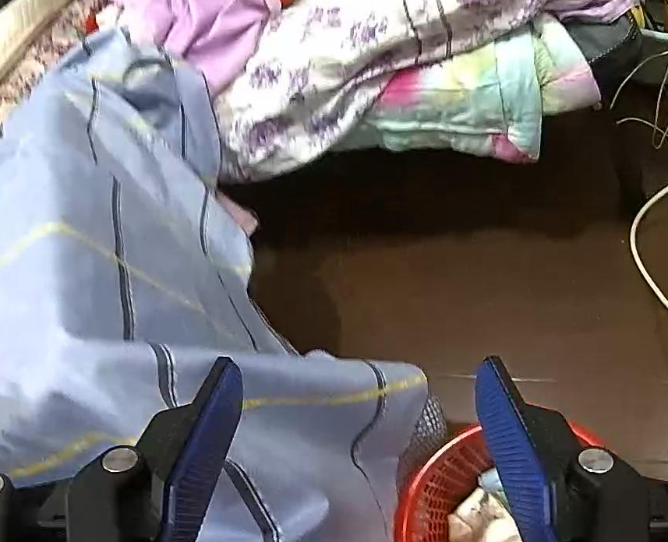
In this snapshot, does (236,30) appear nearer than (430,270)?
Yes

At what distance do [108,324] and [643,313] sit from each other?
1.992ft

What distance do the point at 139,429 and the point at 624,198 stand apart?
696 millimetres

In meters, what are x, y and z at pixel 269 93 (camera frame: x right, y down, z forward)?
(-0.080, -0.214, 0.551)

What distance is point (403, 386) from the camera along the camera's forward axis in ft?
1.18

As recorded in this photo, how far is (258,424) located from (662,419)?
49.1 centimetres

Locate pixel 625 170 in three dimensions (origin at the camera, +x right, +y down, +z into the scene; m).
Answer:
(0.454, -0.153, 0.639)

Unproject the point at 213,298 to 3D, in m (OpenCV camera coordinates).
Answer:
(-0.106, 0.025, 0.414)

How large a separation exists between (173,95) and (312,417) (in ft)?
1.43

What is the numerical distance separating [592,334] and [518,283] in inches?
5.13

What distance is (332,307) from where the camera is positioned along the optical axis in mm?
767

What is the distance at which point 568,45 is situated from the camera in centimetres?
39.6

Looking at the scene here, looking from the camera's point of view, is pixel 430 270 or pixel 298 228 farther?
pixel 298 228

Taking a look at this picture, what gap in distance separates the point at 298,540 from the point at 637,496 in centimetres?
21.0

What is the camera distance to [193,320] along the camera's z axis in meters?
0.33

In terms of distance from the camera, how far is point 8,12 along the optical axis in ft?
3.31

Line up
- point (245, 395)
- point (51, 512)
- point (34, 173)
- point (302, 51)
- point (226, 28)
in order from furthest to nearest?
point (226, 28), point (302, 51), point (34, 173), point (245, 395), point (51, 512)

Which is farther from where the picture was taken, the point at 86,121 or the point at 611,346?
the point at 611,346

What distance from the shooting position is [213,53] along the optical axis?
575 mm

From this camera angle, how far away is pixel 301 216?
897mm

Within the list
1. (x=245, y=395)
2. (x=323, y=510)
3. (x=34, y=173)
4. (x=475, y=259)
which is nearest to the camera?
(x=323, y=510)

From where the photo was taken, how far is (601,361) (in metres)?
0.54

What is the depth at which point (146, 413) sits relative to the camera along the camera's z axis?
0.684 ft
